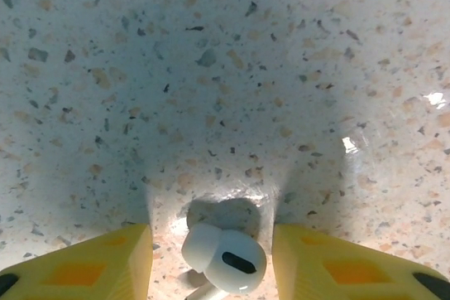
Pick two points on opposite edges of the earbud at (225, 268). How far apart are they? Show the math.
Physical size ≈ 1.9 cm
Opposite edges: (194, 269), (265, 267)
Size in the image = √((265 − 194)² + (269 − 267)²) = 71 px
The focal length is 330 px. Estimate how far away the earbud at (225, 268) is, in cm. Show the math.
Distance from the camera = focal length × physical size ÷ size in the image = 330 × 1.9 ÷ 71 = 8.8 cm
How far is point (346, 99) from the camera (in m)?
0.076
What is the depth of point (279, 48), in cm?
7.3
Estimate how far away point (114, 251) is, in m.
0.074
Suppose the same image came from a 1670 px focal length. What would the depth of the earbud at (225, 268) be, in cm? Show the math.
Distance from the camera = focal length × physical size ÷ size in the image = 1670 × 1.9 ÷ 71 = 44.7 cm
